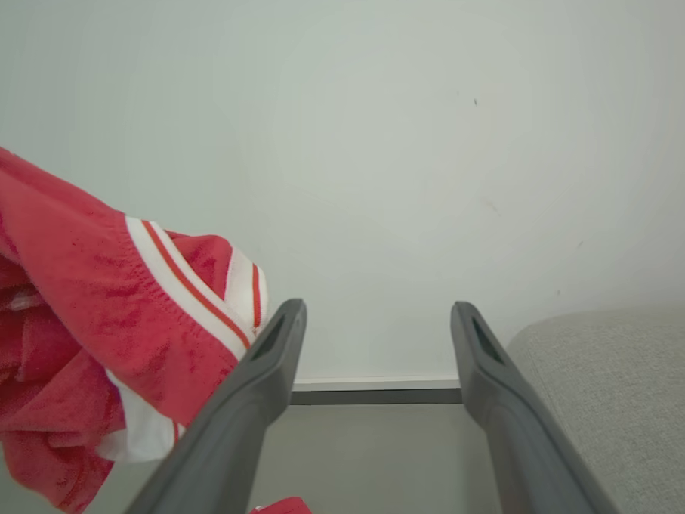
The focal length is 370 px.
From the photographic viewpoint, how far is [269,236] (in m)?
0.722

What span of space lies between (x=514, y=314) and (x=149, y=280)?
65.4 centimetres

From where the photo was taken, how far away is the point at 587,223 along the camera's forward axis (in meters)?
0.595

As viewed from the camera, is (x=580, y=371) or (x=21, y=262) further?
(x=580, y=371)

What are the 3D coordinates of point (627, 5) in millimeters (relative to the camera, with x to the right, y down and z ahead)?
(402, -361, 493)

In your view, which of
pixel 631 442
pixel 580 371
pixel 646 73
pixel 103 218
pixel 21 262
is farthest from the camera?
pixel 646 73

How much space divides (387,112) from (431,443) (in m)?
0.610

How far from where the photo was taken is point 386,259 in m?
0.690

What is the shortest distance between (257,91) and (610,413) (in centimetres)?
65.3

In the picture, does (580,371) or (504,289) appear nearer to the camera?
(580,371)

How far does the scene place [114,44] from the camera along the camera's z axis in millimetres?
663

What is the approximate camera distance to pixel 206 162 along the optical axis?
27.52 inches

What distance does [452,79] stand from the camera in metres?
0.575

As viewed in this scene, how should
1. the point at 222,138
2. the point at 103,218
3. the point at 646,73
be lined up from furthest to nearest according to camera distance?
the point at 222,138, the point at 646,73, the point at 103,218

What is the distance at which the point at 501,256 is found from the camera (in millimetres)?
643

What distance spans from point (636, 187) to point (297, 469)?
781 millimetres

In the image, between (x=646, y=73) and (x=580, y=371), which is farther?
(x=646, y=73)

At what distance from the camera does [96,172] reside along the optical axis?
748 mm

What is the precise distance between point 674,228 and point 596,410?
19.15 inches

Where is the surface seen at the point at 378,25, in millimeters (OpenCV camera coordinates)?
(54, -347, 574)

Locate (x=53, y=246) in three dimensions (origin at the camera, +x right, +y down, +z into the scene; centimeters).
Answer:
(-12.3, -0.4, 16.7)

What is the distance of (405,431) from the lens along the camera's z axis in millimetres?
720

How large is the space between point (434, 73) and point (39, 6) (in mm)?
667
